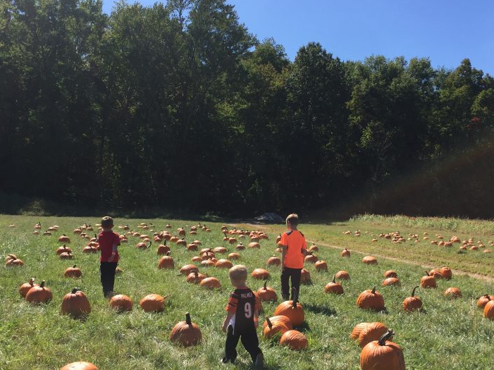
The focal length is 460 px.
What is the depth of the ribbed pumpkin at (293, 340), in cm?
572.7
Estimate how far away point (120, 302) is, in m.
7.135
